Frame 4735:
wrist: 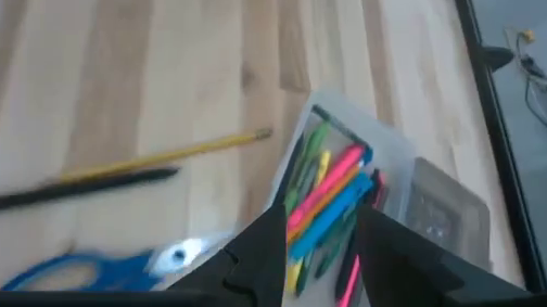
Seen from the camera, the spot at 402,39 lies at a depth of 49.8 cm.
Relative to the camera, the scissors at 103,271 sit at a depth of 24.3 cm.
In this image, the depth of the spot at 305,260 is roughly 30.0 cm.
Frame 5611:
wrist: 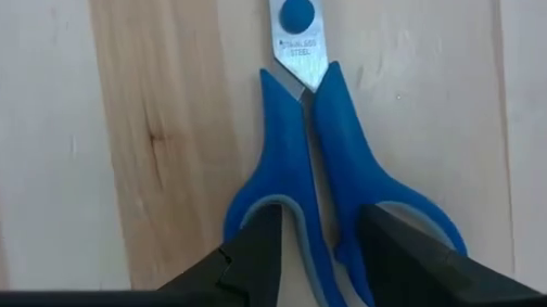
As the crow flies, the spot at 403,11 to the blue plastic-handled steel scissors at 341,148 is 4.8 cm.
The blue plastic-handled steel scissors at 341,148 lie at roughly 10.2 cm from the camera.
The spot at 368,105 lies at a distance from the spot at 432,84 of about 2.2 cm.
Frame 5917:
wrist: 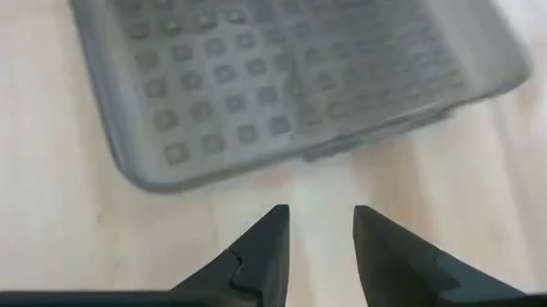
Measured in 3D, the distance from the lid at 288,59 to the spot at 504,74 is 16.5 cm.
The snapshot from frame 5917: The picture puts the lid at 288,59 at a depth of 20.7 cm.
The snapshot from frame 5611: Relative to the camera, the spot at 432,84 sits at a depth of 11.0 cm.
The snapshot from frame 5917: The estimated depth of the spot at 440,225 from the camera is 21.2 cm.
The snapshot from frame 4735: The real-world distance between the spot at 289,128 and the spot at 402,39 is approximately 26.0 cm.
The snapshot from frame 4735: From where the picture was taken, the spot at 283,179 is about 32.4 cm away.
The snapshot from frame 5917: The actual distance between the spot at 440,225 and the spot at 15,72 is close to 24.2 cm.
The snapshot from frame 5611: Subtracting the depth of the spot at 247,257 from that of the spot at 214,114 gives 3.6 cm.
